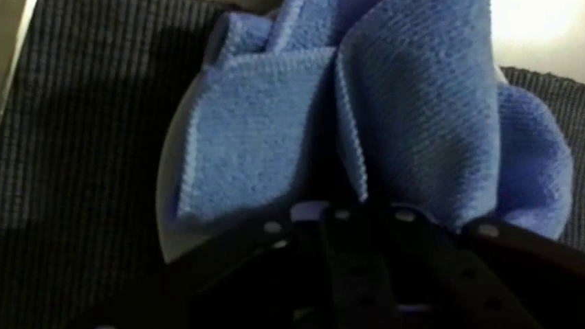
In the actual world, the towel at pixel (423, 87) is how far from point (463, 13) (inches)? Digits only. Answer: 0.8
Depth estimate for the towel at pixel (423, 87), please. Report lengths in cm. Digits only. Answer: 13.4
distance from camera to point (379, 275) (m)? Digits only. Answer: 0.098
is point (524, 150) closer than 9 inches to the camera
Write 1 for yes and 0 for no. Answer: 1
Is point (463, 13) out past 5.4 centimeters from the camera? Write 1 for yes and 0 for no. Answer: 1
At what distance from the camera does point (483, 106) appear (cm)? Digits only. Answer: 13.5
